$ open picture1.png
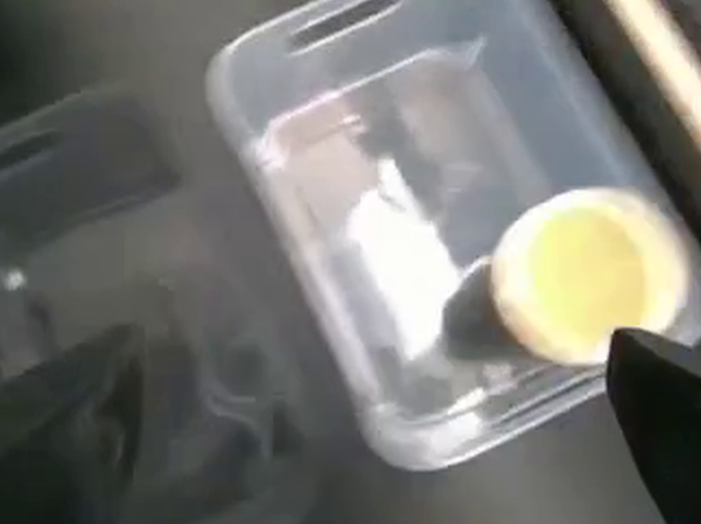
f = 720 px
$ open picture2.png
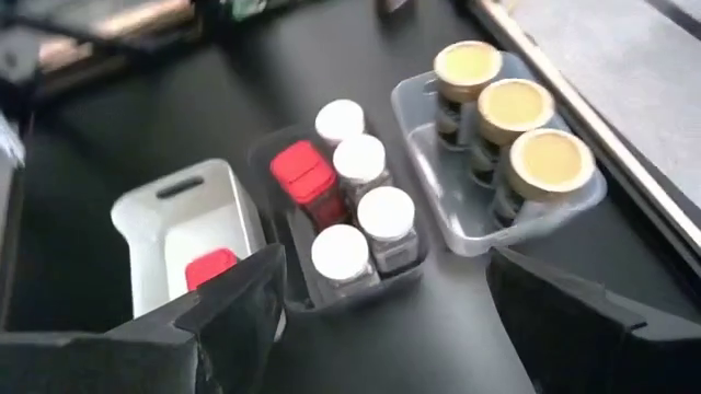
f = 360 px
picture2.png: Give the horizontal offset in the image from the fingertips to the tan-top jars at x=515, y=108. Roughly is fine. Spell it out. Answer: right one hundred thirty-one millimetres
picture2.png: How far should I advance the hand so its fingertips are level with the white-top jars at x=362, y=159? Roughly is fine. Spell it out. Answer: two hundred twenty-two millimetres
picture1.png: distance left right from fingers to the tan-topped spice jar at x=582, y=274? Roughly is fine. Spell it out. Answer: right seventy-three millimetres
